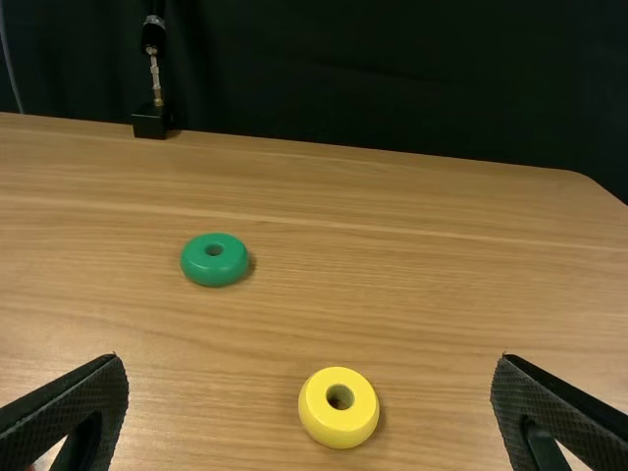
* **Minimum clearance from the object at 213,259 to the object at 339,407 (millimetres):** 114
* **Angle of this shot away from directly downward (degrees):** 55
